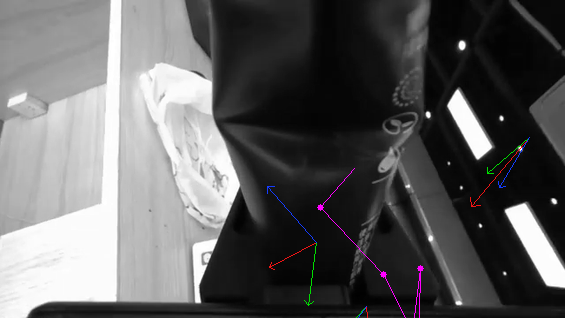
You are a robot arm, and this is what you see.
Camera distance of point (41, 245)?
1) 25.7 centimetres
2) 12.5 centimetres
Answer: 1
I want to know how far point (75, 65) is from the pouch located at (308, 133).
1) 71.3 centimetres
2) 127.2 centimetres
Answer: 2
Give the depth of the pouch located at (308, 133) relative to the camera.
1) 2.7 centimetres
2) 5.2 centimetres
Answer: 2
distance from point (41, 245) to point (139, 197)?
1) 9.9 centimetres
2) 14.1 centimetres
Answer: 1
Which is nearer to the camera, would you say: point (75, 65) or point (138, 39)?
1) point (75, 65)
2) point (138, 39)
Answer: 2
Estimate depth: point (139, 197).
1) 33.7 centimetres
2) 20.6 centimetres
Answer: 1
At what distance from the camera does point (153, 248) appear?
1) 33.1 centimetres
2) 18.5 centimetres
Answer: 1
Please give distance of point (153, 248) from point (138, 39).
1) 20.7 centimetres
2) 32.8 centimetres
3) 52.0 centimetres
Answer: 2
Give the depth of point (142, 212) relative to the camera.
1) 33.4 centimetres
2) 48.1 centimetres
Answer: 1
